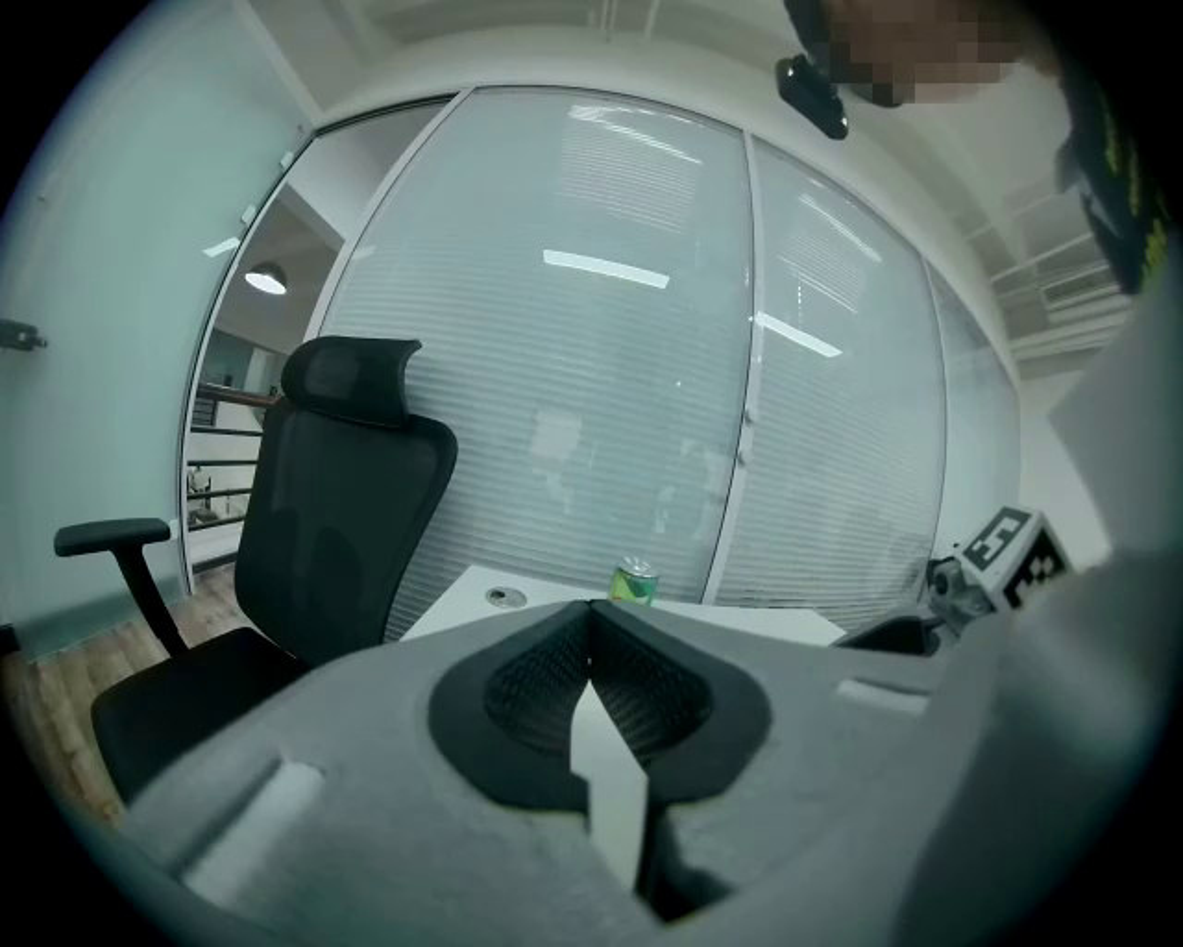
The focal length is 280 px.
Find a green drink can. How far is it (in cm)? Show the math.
Position in the image: (634, 579)
Edges: (612, 575), (655, 586)
Size in pixels = sqrt((655 - 612)^2 + (586 - 575)^2) = 44 px
Physical size ≈ 6.1 cm
Distance from the camera = focal length * physical size / size in pixels = 280 * 6.1 / 44 = 38.8 cm
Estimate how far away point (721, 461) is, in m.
0.593
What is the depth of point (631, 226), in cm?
56.4
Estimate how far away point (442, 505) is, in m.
0.557
